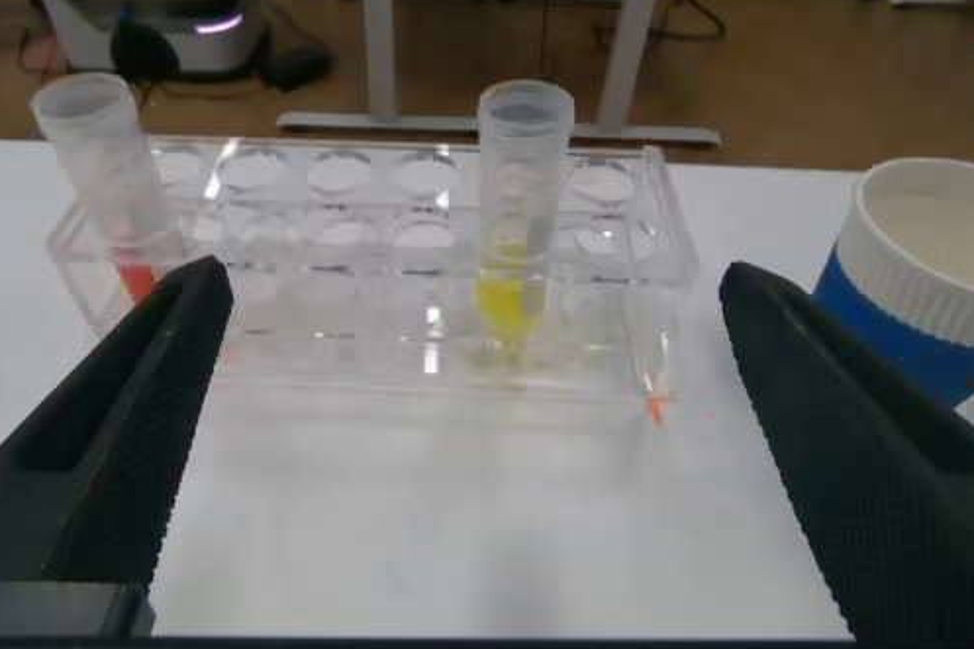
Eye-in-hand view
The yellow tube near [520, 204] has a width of 2.6 cm.
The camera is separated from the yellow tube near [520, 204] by 21.3 cm.
